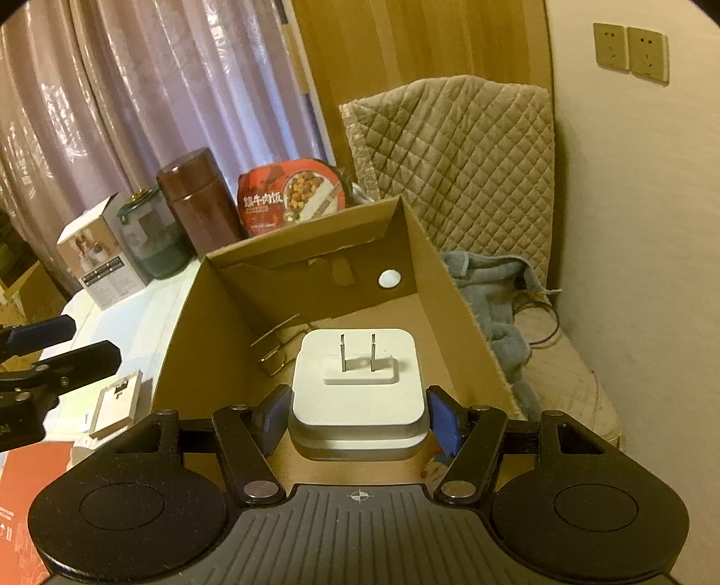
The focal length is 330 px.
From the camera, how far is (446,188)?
0.580 metres

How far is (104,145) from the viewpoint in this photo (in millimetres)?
1049

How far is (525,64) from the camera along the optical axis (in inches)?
18.95

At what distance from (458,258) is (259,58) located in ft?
3.802

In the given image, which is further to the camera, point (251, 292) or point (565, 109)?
point (565, 109)

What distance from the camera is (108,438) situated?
1.039ft

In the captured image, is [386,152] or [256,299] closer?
[256,299]

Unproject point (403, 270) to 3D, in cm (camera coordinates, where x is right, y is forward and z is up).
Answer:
(5.0, 36.7, 4.5)

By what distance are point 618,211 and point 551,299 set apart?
38.9 cm

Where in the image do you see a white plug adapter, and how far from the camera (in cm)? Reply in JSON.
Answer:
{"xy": [357, 387], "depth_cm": 12.5}

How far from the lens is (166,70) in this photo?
3.063 feet

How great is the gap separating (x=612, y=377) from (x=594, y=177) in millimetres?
458

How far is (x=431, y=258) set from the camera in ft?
0.824

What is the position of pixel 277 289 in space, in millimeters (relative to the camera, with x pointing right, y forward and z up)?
(-87, 357, 24)

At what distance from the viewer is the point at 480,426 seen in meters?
0.082

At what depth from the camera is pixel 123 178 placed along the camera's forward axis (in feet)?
3.818

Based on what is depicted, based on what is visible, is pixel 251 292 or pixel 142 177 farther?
pixel 142 177

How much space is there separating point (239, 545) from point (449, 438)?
2.95 inches
